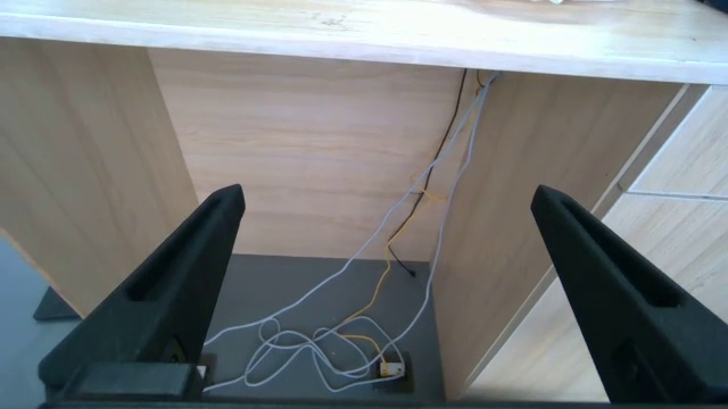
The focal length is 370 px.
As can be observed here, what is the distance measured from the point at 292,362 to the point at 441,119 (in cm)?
80.1

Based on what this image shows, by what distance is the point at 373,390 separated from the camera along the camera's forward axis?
1103 mm

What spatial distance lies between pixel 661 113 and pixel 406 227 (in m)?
0.88

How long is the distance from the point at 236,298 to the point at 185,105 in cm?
62.2

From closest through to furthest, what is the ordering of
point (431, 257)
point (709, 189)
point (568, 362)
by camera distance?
1. point (709, 189)
2. point (568, 362)
3. point (431, 257)

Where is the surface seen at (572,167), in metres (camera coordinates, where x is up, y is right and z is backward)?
(0.069, 0.292, -0.544)

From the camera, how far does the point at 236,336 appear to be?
3.829 feet

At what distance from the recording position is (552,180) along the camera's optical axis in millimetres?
594

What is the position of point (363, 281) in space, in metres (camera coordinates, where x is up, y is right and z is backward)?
(-0.221, -0.007, -1.301)

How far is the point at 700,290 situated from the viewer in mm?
580

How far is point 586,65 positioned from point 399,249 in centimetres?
104.6

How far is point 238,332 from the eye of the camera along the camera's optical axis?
1175mm

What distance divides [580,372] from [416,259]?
2.070ft

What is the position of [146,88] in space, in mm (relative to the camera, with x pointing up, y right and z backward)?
(282, -481, -838)

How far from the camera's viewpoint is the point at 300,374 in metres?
1.11

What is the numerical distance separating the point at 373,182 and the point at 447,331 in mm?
480

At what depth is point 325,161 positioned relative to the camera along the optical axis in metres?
1.05

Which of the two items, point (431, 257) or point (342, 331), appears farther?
point (431, 257)

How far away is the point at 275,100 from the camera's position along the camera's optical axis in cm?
91.2

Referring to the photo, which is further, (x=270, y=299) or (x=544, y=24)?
(x=270, y=299)

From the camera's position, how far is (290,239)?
129.7 centimetres

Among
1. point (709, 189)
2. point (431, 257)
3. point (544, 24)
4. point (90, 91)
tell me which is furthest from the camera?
point (431, 257)

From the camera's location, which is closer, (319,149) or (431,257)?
(319,149)
